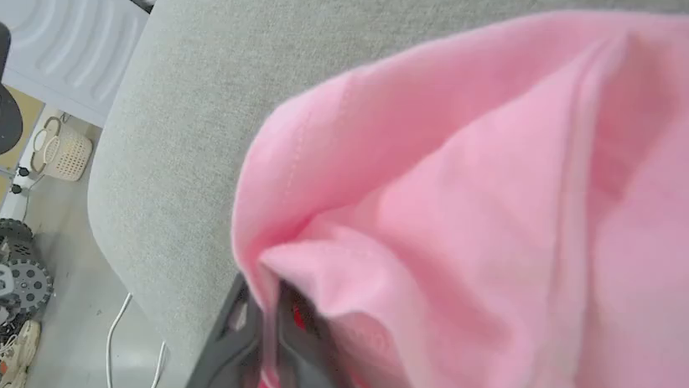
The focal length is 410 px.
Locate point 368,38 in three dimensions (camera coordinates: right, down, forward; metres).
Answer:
(0.010, -0.068, 0.191)

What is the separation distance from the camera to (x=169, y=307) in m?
0.246

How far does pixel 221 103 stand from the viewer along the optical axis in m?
0.250

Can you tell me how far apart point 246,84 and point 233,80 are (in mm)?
15

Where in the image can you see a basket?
(64, 152)

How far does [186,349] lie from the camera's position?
0.227 m

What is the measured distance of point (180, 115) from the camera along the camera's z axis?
28.2cm

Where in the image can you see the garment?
(492, 176)

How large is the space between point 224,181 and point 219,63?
8.6cm

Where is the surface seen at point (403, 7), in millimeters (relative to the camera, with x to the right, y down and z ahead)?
(24, -77, 185)

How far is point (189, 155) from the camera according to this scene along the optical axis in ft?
0.859

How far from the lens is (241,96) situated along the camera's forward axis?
0.778ft

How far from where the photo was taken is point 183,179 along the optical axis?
26.0 centimetres

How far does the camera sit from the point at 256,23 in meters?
0.253

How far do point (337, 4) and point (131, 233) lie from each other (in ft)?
0.715
